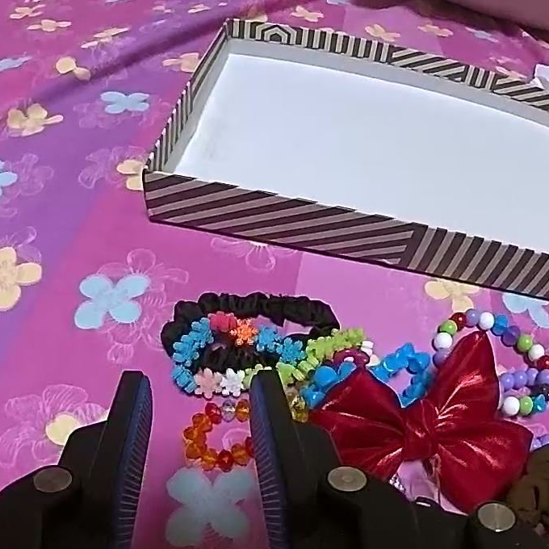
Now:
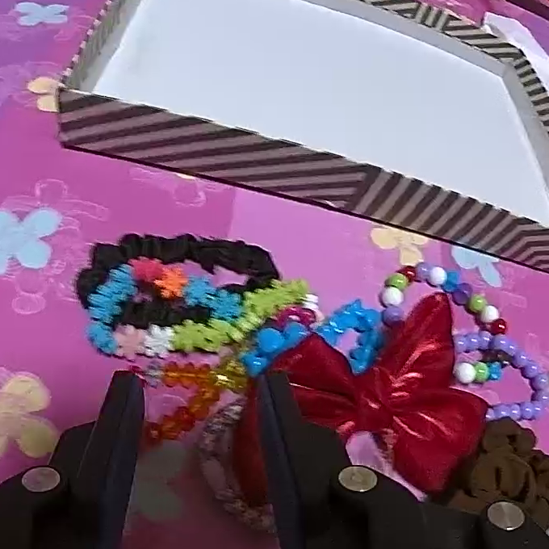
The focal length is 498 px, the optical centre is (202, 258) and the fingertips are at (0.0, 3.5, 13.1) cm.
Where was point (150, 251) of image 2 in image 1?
[226, 307]
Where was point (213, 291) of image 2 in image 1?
[280, 340]
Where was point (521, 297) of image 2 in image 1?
out of view
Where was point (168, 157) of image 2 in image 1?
[240, 226]
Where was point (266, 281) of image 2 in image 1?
[326, 330]
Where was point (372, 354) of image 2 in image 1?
[422, 391]
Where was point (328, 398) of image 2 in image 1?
[379, 427]
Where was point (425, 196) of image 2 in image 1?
[470, 248]
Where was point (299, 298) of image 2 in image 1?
[355, 344]
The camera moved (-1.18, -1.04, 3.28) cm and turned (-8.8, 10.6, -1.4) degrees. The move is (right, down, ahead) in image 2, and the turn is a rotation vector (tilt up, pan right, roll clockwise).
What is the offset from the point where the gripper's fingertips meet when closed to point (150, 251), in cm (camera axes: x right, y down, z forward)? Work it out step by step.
In image 1: (226, 307)
Lens distortion: small
With the camera's turn undone = (226, 307) rotated by (8.8, -10.6, 1.4) degrees = (133, 230)
Shift in y = 230 - 251 = -21 px
Pixels from centre = 230 - 258 = -28 px
Depth = (focal length * move down - pixels from centre * move ahead) / shift = (498 * (-1.04) - (-28) * 3.28) / (-21) = (-517.92 - (-91.84)) / (-21) = -426.08 / (-21) = 20.3 cm
Right of the camera = (x - centre x) * depth / focal length = (150 - 202) * 20.3 / 498 = -2.1 cm
Down from the camera = (y - centre y) * depth / focal length = (251 - 258) * 20.3 / 498 = -0.3 cm
From the fingertips = (right, down, depth) - fingertips = (-2.1, -0.3, 20.3) - (0.0, 3.5, 13.1) = (-2.1, -3.8, 7.2) cm
If I closed now, would that point be between the fingertips? no
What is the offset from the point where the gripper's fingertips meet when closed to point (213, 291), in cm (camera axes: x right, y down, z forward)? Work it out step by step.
In image 1: (280, 340)
Lens distortion: small
With the camera's turn undone = (280, 340) rotated by (8.8, -10.6, 1.4) degrees = (186, 263)
Shift in y = 263 - 291 = -28 px
Pixels from centre = 263 - 258 = 5 px
Depth = (focal length * move down - pixels from centre * move ahead) / shift = (498 * (-1.04) - 5 * 3.28) / (-28) = (-517.92 - 16.4) / (-28) = -534.32 / (-28) = 19.1 cm
Right of the camera = (x - centre x) * depth / focal length = (213 - 202) * 19.1 / 498 = 0.4 cm
Down from the camera = (y - centre y) * depth / focal length = (291 - 258) * 19.1 / 498 = 1.3 cm
From the fingertips = (right, down, depth) - fingertips = (0.4, 1.3, 19.1) - (0.0, 3.5, 13.1) = (0.4, -2.2, 6.0) cm
If I closed now, would that point be between the fingertips? no
